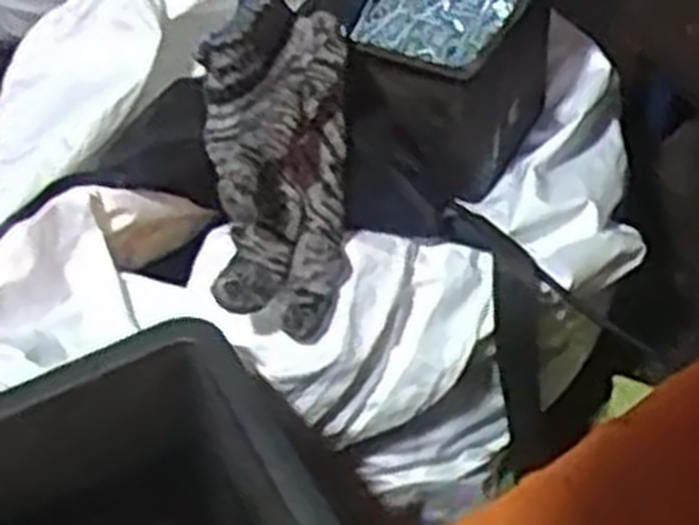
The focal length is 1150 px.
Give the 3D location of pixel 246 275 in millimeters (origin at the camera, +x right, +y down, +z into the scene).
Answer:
(-56, 7, 626)

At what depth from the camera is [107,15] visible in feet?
2.465

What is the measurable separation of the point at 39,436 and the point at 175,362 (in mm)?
77

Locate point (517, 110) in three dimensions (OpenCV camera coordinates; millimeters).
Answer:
(109, -98, 746)

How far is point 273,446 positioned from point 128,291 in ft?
0.727

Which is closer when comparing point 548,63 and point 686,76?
point 548,63

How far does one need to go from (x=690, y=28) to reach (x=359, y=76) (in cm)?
30.3

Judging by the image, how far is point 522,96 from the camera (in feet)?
2.454

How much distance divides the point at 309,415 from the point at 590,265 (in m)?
0.205

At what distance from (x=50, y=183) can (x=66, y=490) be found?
0.201 meters

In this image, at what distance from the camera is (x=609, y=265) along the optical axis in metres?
0.725

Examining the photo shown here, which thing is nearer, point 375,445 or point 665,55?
point 375,445

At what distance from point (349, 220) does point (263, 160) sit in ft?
0.260

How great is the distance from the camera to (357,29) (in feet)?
2.451

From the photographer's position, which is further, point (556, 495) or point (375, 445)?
point (375, 445)

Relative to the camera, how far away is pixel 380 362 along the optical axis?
2.151 ft

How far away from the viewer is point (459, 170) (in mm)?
709

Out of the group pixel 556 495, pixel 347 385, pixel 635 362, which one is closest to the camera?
pixel 556 495

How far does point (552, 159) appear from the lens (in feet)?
2.419

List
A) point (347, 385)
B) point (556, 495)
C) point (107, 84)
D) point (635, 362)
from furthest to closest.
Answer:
point (635, 362) > point (107, 84) > point (347, 385) > point (556, 495)

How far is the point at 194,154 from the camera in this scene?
72.0cm

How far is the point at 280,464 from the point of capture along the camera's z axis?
0.501 metres

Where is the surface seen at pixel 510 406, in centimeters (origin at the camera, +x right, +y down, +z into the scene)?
(10.2, 9.1, 72.8)
